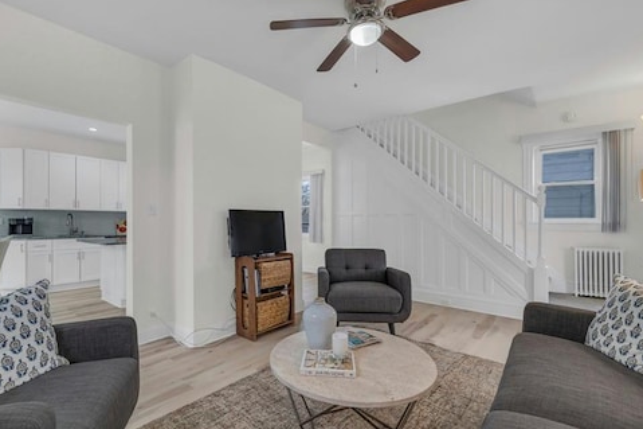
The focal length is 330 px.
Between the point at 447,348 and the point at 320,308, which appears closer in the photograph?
the point at 320,308

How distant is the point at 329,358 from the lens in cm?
164

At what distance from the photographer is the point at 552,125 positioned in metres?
4.80

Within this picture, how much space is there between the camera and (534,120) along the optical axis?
4.93m

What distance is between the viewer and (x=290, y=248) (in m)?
3.89

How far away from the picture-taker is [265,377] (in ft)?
7.51

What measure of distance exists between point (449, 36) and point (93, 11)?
8.77ft

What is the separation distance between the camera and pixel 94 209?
5.47 metres

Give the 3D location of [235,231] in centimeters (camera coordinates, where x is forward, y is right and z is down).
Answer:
(306, -82, 17)

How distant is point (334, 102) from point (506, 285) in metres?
2.97

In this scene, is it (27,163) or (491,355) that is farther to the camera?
(27,163)

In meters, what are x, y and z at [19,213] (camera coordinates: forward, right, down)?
(4.97, -4.87, -0.02)

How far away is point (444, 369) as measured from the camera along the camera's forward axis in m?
2.47

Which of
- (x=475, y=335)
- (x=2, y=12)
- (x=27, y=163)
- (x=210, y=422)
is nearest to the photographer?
(x=210, y=422)

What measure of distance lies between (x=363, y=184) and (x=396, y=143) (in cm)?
78

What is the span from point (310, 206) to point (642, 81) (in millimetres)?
4859

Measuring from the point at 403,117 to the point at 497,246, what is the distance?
2205mm

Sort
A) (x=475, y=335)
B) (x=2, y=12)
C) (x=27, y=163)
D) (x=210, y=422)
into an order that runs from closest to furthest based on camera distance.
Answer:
(x=210, y=422)
(x=2, y=12)
(x=475, y=335)
(x=27, y=163)

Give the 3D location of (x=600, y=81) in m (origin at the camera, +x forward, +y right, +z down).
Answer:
(3.97, 3.13, -1.49)

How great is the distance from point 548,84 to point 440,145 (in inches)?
53.6

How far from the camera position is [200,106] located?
294 centimetres

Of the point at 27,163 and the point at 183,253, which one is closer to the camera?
the point at 183,253

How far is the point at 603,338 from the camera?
171 centimetres
